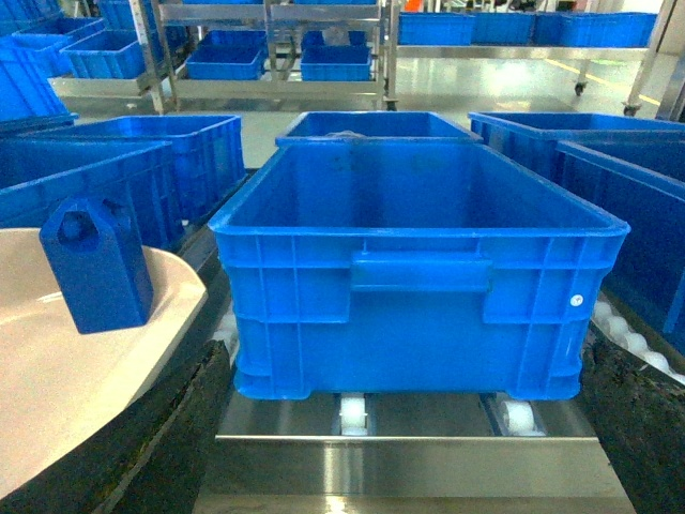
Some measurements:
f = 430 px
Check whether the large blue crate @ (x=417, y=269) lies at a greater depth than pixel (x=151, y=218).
no
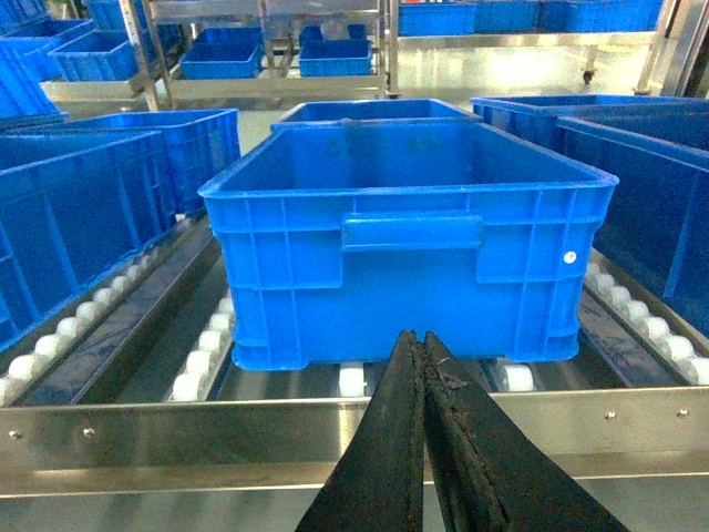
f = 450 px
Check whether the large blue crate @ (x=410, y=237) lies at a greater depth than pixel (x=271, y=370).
no
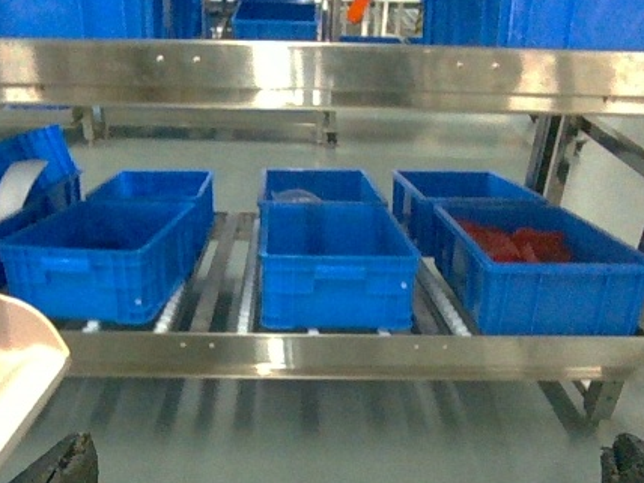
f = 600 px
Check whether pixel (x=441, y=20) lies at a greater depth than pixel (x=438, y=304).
yes
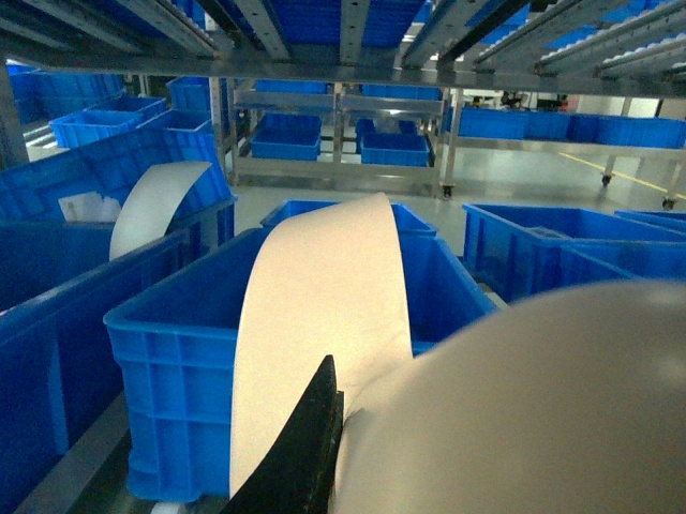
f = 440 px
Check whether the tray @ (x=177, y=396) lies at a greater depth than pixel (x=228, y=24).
no
